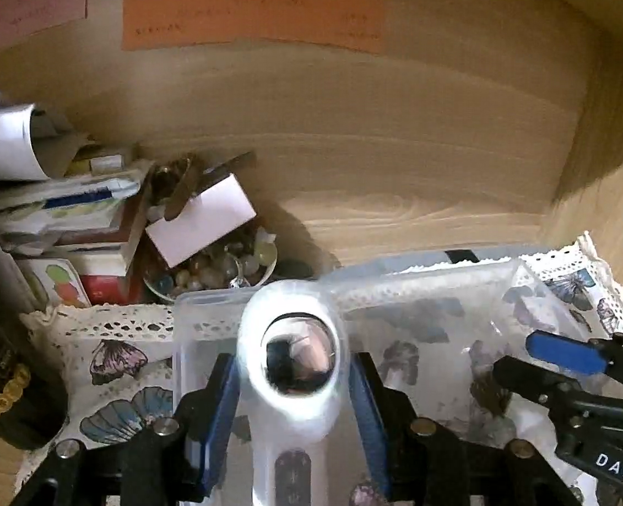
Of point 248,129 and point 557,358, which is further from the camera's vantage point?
point 248,129

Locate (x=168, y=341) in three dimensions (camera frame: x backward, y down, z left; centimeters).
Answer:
(-20.8, 5.9, 9.7)

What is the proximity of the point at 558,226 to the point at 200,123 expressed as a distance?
469 millimetres

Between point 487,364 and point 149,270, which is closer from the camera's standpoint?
point 149,270

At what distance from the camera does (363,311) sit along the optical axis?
0.275 metres

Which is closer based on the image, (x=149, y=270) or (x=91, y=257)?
(x=91, y=257)

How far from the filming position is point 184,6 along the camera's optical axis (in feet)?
0.613

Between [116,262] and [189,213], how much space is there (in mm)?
59

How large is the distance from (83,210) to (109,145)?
0.107 m

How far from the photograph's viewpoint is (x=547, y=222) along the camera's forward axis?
0.411 meters

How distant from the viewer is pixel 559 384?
0.123m

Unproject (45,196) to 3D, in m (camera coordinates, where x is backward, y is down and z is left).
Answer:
(-0.145, -0.035, 0.148)

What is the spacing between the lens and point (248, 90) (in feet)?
0.793

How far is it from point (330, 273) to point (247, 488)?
0.241m

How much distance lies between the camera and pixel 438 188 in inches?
13.62

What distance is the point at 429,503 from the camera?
48 mm

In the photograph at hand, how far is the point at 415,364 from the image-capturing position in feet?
0.780
